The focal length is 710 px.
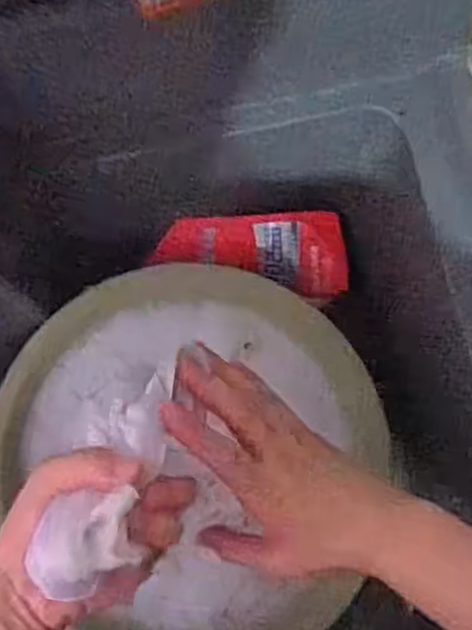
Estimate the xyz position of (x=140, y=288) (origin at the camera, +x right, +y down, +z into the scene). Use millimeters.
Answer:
(-89, -24, 658)

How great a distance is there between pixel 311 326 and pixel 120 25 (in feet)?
1.019

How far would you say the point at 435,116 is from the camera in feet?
1.886

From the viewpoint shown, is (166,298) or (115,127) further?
(166,298)

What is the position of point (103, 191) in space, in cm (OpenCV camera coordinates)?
(-11.3, -10.6, 60.1)

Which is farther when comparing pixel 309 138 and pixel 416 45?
pixel 309 138

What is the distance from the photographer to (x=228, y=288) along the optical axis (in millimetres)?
669

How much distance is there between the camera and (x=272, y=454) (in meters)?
0.423

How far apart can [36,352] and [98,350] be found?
0.057m

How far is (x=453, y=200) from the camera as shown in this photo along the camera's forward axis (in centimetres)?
57.4

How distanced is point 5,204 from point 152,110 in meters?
0.139

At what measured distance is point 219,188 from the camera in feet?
2.136

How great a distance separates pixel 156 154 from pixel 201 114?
5.1cm

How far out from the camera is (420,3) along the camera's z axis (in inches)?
20.56

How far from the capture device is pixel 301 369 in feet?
2.197

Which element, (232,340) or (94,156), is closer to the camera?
(94,156)

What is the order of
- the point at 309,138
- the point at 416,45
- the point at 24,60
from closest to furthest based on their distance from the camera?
the point at 24,60 < the point at 416,45 < the point at 309,138

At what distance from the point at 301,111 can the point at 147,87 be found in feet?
0.431

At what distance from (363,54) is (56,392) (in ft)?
1.279

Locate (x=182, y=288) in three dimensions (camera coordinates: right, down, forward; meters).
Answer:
(-0.050, -0.025, 0.666)

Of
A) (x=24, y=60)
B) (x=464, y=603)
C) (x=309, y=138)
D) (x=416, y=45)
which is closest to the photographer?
(x=464, y=603)

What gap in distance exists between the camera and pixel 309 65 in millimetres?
563

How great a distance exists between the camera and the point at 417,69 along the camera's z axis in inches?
22.13
